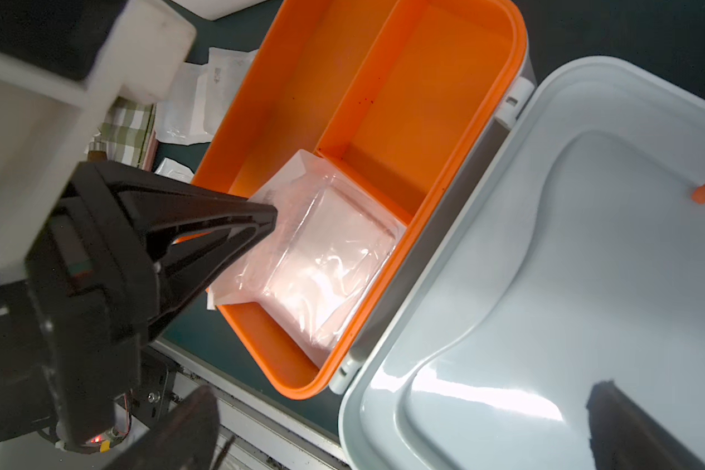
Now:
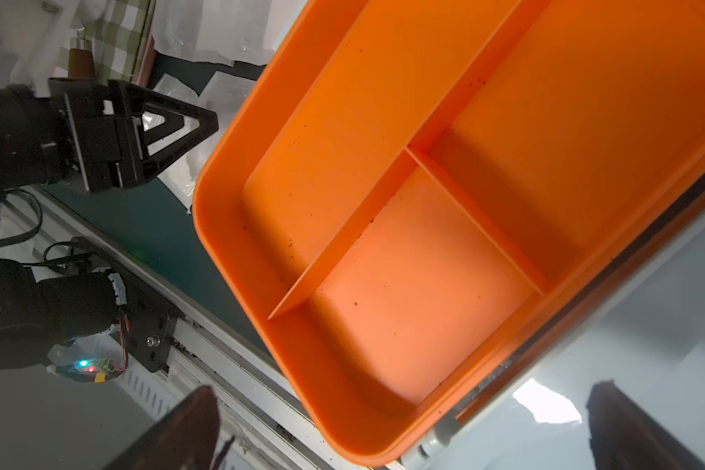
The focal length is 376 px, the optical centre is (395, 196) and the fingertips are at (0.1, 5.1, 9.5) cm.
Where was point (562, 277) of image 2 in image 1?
[417, 209]
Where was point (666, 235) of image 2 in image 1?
[484, 173]
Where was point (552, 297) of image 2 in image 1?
[411, 224]
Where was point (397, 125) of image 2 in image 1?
[315, 139]
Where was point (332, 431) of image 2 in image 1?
[280, 380]
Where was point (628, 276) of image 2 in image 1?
[465, 207]
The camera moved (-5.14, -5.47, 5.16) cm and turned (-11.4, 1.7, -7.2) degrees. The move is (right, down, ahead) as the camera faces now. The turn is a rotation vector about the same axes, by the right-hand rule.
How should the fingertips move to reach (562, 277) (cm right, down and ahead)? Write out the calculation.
Match in image 1: (417, 209)
Lens distortion: small
Corrected for the turn = (417, 209) rotated by (11.4, -1.7, 7.2) degrees = (409, 136)
Disparity in x = 409 - 562 = -153 px
Pixels from centre = 409 - 395 = 14 px
Depth = (focal length * move right - pixels from centre * move ahead) / disparity = (376 * (-5.14) - 14 * 5.16) / (-153) = (-1932.64 - 72.24) / (-153) = -2004.88 / (-153) = 13.1 cm
Right of the camera ~ 5.8 cm
Down from the camera ~ 2.6 cm
From the fingertips = (right, down, depth) - fingertips = (5.8, 2.6, 13.1) - (0.1, 5.1, 9.5) = (5.7, -2.5, 3.6) cm
Would the fingertips close on that exact spot? no
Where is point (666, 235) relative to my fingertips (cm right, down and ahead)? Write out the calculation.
Match in image 1: (484, 173)
Lens distortion: small
Corrected for the turn = (484, 173) rotated by (11.4, -1.7, 7.2) degrees = (482, 108)
Disparity in x = 482 - 666 = -184 px
Pixels from centre = 482 - 395 = 87 px
Depth = (focal length * move right - pixels from centre * move ahead) / disparity = (376 * (-5.14) - 87 * 5.16) / (-184) = (-1932.64 - 448.92) / (-184) = -2381.56 / (-184) = 12.9 cm
Right of the camera = (x - centre x) * depth / focal length = (666 - 395) * 12.9 / 376 = 9.3 cm
Down from the camera = (y - centre y) * depth / focal length = (235 - 196) * 12.9 / 376 = 1.3 cm
From the fingertips = (right, down, depth) - fingertips = (9.3, 1.3, 12.9) - (0.1, 5.1, 9.5) = (9.2, -3.8, 3.4) cm
Would the fingertips close on that exact spot? no
